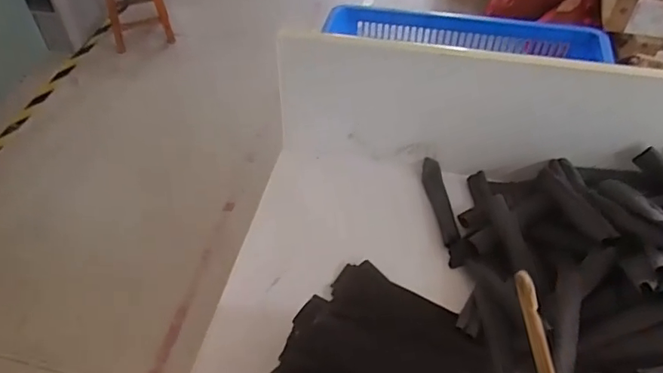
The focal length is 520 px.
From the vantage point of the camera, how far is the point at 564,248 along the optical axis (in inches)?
32.06

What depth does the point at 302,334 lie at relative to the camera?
0.633 metres

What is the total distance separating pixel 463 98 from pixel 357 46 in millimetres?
208

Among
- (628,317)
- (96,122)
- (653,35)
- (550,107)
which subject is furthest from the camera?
(96,122)

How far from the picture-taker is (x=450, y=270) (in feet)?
2.714

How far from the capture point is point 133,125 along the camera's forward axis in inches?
103.06

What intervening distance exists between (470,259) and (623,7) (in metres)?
1.848

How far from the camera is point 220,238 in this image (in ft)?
5.834

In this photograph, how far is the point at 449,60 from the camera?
922mm

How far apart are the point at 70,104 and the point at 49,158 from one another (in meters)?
0.287

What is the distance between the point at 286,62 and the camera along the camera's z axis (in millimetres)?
891

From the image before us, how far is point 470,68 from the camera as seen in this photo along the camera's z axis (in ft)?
3.024

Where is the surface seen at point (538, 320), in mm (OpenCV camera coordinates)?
(123, 80, 316)

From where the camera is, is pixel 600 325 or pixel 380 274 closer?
pixel 600 325

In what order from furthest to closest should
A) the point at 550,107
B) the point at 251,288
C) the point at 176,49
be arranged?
1. the point at 176,49
2. the point at 550,107
3. the point at 251,288

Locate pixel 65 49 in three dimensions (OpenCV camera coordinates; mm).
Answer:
(-1319, -680, 2515)

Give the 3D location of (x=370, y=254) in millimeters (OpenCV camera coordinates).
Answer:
(62, 109, 831)

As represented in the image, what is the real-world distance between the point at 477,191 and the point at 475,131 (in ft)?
0.356

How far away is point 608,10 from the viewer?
7.273 ft

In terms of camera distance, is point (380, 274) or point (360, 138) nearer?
point (380, 274)

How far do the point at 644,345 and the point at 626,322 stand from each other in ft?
0.100

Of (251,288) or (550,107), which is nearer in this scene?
(251,288)

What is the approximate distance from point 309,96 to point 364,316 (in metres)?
0.425
